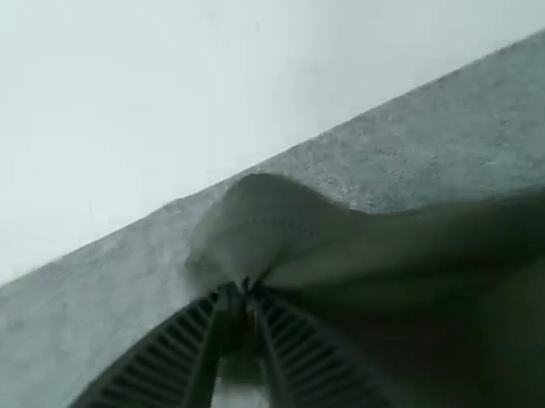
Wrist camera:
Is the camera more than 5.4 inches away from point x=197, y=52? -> Yes.
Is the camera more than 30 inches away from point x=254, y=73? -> No.
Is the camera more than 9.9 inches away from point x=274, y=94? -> Yes.
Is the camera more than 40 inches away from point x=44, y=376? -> No.
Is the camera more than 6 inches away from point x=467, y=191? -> Yes.
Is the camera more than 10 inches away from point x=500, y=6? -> Yes.
